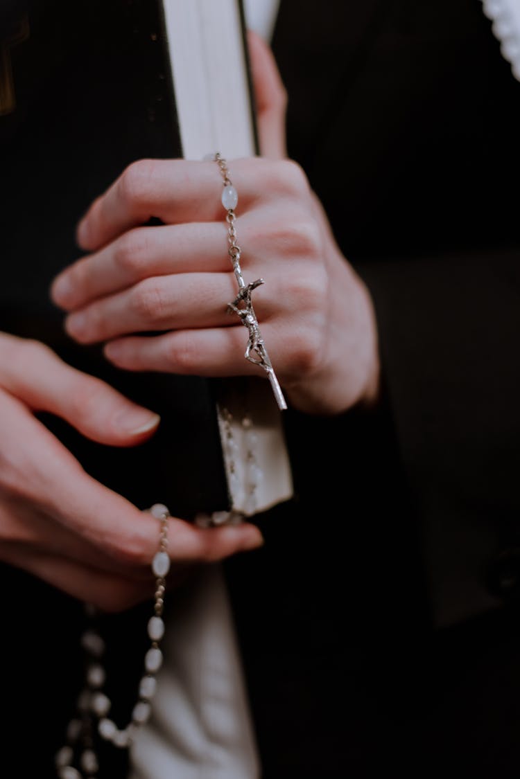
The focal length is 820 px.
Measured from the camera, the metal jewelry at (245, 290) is 285 mm away.
